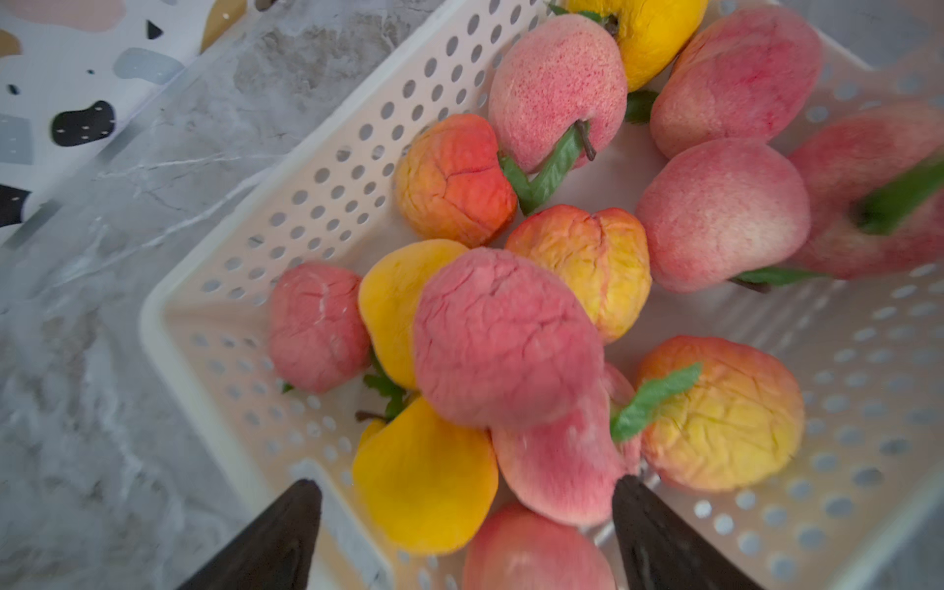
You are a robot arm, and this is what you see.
Given the gripper's current pointing direction, how far ahead of the fingertips is the pink peach at (x=502, y=338)? Answer in a sentence. The approach depth from the fingertips to the pink peach at (x=502, y=338) is about 1.7 cm.
What vertical offset, in the gripper frame, lies between the pink peach at (x=502, y=338) and the gripper's approach axis? Answer in a sentence. In the wrist camera image, the vertical offset of the pink peach at (x=502, y=338) from the gripper's pointing line is 3.8 cm up.
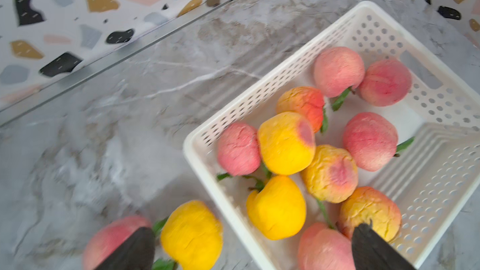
Given the gripper's current pointing direction, how far ahead of the fingertips is the yellow peach? Answer in a sentence. The approach depth from the fingertips to the yellow peach is about 9.1 cm.
What vertical offset, in the gripper frame, lies between the pink peaches and the gripper's approach axis? Answer in a sentence. In the wrist camera image, the vertical offset of the pink peaches from the gripper's pointing line is 12.9 cm down.
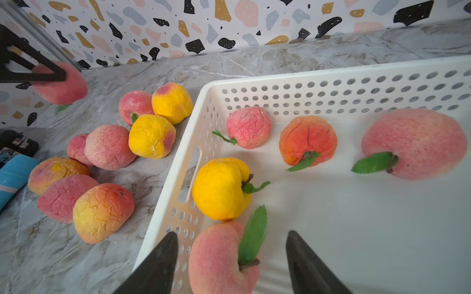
Given the gripper's current pointing direction, how far ahead of the fingertips is the pink peach at (x=218, y=260)? Answer in a sentence. The approach depth from the fingertips to the pink peach at (x=218, y=260) is about 2.2 cm.
What vertical offset, in the gripper frame, lies between the pink peach at (x=218, y=260) and the gripper's approach axis? Answer in a sentence. In the wrist camera image, the vertical offset of the pink peach at (x=218, y=260) from the gripper's pointing line is 5.4 cm down.
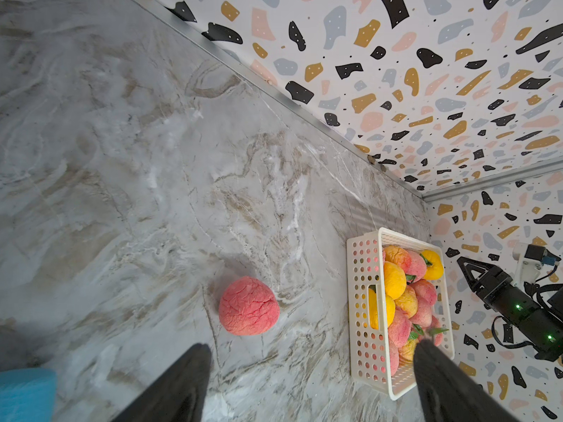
Given the gripper's current pointing direction, how far ahead of the fingertips is the basket at (x=362, y=263)? Answer in a sentence. The approach depth from the fingertips to the basket at (x=362, y=263) is about 28.6 cm.
